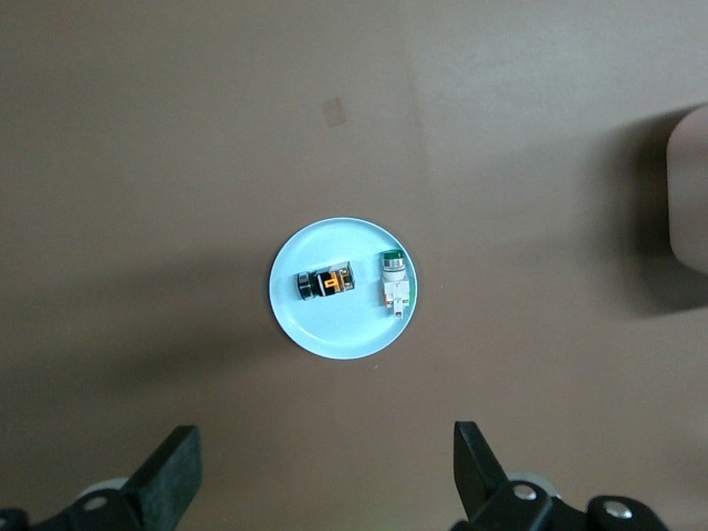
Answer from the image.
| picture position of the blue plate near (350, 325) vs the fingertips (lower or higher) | higher |
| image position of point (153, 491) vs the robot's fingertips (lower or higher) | lower |
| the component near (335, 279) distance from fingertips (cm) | 36.0 |
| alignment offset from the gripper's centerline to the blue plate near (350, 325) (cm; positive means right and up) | (-0.1, -4.6) |
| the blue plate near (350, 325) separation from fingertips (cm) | 40.0 |
